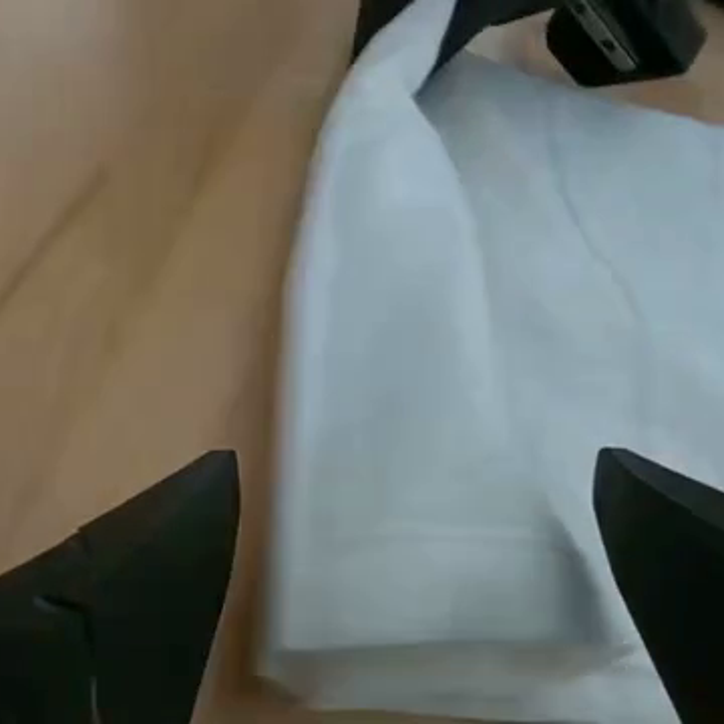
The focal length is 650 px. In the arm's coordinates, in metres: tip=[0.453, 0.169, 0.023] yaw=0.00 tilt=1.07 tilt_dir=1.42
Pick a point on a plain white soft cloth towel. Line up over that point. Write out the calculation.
Plain white soft cloth towel: pixel (576, 292)
Spot straight below the gripper: (380, 534)
Gap right in the picture ≈ 0.063 m
Gap up in the picture ≈ 0.086 m
Picture right, in the arm's axes = (cos(yaw), sin(yaw)) = (cos(0.00), sin(0.00)) = (1.000, 0.000)
Picture up, in the arm's axes = (-sin(yaw), cos(yaw)) = (0.000, 1.000)
Move = gap right · picture right + gap up · picture up = 0.063 · (1.000, 0.000) + 0.086 · (0.000, 1.000) = (0.063, 0.086) m
Goal = tip + move = (0.453, 0.169) + (0.063, 0.086) = (0.516, 0.255) m
Length of the move = √(0.063² + 0.086²) = 0.107 m
Lined up before moving (within 0.02 m)? 0.107 ≥ 0.02, so no
